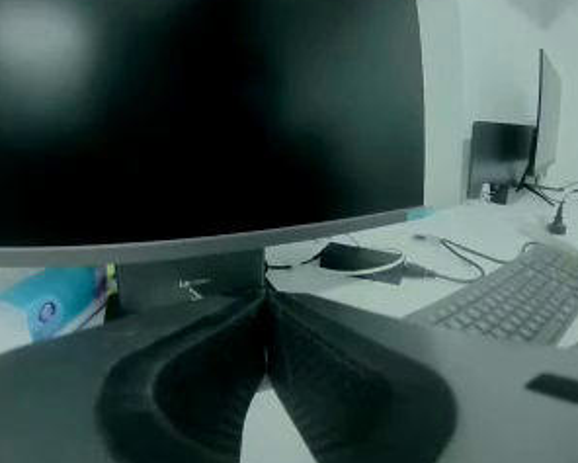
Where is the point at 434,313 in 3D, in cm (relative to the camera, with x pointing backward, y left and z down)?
(-32.4, -16.1, 9.6)

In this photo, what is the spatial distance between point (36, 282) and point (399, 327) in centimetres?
32.5

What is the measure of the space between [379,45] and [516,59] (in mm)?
1188

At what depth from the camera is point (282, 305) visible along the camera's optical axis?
0.103 m

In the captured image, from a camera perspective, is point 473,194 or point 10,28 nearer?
point 10,28

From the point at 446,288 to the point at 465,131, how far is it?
64.7 centimetres

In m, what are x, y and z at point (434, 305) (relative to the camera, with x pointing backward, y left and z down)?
(-0.336, -0.167, 0.091)

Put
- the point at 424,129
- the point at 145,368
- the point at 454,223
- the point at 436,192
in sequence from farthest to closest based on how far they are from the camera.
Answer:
1. the point at 436,192
2. the point at 454,223
3. the point at 424,129
4. the point at 145,368

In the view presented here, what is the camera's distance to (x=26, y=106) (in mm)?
151

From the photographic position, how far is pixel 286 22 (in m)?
0.218

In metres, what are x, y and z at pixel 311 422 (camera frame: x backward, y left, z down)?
(-0.089, -0.008, 0.060)

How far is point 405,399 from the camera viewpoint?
54mm

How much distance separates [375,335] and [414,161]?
306 millimetres

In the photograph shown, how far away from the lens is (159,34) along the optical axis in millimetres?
176

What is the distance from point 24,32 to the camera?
131mm

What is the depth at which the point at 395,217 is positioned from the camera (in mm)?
336

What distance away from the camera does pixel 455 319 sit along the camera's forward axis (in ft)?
1.026

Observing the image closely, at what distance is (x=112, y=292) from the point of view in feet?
1.135

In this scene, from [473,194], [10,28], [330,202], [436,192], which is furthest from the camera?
[436,192]

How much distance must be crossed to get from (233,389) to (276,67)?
23.4 centimetres

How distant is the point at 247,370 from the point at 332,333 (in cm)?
4.0

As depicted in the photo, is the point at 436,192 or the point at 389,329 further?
the point at 436,192

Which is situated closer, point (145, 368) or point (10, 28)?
point (145, 368)
